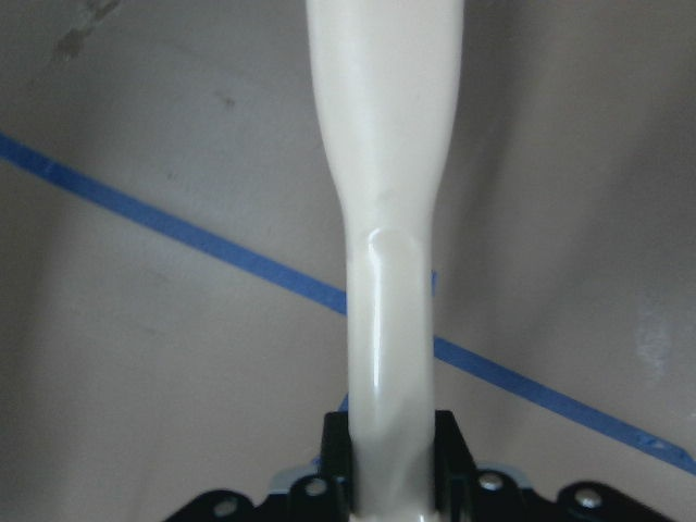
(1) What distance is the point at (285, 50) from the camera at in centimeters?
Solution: 21.9 cm.
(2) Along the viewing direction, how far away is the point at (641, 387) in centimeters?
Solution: 25.1 cm.
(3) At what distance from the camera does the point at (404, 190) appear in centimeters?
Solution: 13.5 cm.
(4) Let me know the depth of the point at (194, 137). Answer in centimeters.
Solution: 23.1 cm.
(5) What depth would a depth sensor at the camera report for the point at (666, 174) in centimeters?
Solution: 22.3 cm.
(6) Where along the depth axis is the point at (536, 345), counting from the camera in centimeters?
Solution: 24.8 cm.
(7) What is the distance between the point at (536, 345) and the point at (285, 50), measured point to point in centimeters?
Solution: 18.1 cm.
